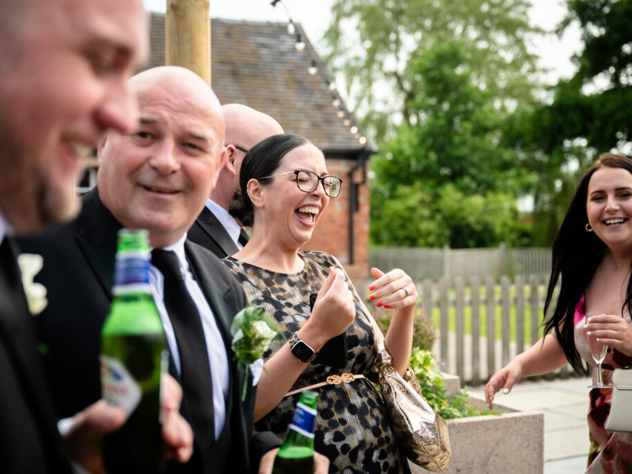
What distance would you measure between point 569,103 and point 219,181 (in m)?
20.2

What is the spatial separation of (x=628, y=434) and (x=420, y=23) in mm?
29742

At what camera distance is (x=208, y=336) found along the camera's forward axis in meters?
1.68

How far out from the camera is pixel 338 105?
1202 cm

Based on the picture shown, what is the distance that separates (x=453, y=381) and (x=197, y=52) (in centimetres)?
335

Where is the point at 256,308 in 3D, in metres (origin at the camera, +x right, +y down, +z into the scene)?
(-0.16, 0.19, 1.71)

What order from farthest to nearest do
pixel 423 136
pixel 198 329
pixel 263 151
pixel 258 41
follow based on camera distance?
pixel 423 136
pixel 258 41
pixel 263 151
pixel 198 329

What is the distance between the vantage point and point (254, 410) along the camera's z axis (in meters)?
2.18

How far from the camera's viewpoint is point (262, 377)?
2.21m

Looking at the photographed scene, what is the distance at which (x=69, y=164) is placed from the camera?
1.03 m

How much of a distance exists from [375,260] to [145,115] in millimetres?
24350

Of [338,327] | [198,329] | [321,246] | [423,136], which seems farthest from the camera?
[423,136]

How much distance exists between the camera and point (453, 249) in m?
26.4

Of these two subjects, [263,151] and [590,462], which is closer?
[263,151]

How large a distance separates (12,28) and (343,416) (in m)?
2.01

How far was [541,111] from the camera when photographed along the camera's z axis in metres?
22.4

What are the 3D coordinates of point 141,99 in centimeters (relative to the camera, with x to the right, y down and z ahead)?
(-41, -32, 151)

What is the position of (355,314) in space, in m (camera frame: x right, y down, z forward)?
(0.16, 0.31, 2.53)

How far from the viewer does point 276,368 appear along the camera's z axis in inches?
86.5

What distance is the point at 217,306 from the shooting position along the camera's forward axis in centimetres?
172

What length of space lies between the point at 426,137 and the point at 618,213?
24192mm

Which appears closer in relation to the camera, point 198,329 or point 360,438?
point 198,329

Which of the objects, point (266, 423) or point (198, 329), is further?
point (266, 423)
